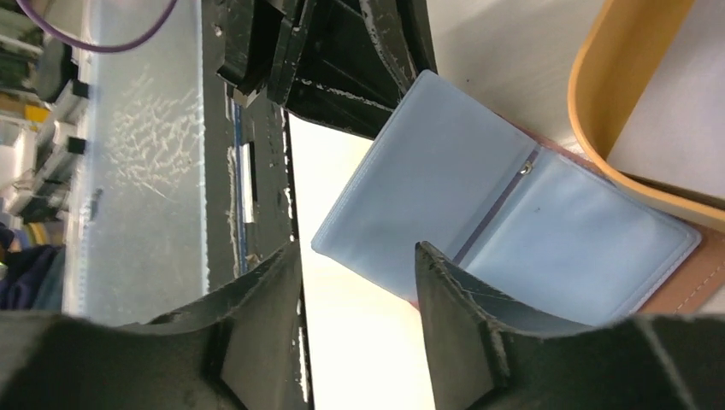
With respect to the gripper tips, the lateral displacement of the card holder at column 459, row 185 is 0.046 m right.
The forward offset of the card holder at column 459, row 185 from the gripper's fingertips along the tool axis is 0.030 m.
